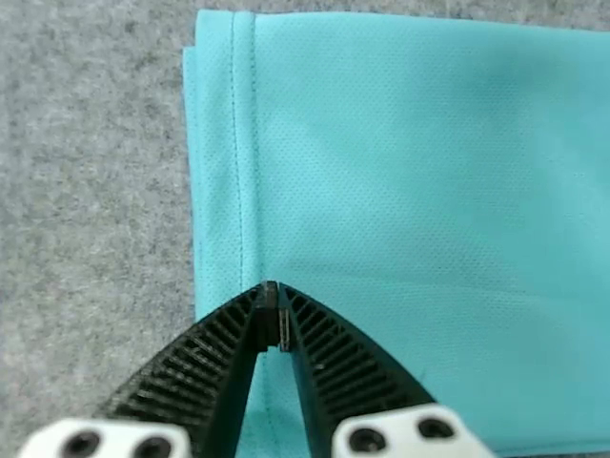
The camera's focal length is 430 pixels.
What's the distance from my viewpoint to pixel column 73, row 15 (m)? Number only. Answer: 0.159
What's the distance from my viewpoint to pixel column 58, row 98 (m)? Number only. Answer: 0.155
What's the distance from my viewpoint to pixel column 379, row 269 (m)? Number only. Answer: 0.144
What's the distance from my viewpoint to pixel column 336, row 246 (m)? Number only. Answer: 0.144
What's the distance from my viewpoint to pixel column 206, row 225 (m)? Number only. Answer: 0.144
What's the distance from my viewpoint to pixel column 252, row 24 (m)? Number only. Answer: 0.144
